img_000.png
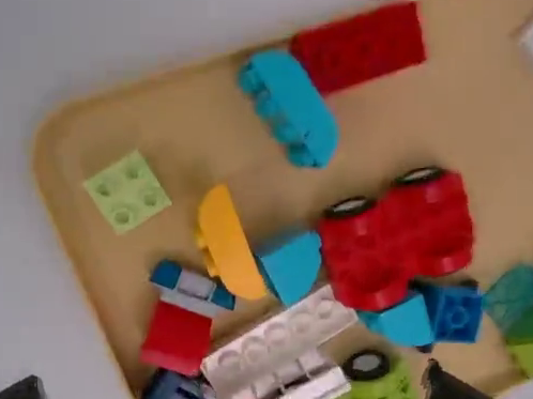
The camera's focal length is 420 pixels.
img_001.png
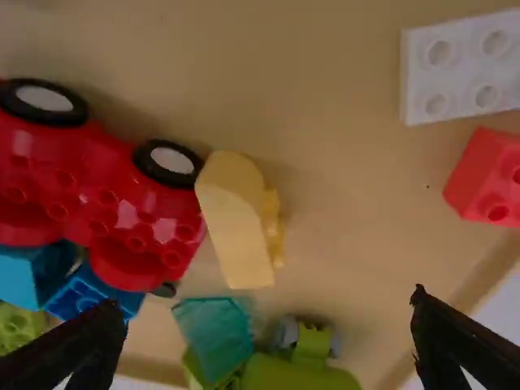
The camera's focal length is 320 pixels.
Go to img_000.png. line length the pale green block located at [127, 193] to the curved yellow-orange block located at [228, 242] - 57 millimetres
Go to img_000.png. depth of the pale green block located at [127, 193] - 211 millimetres
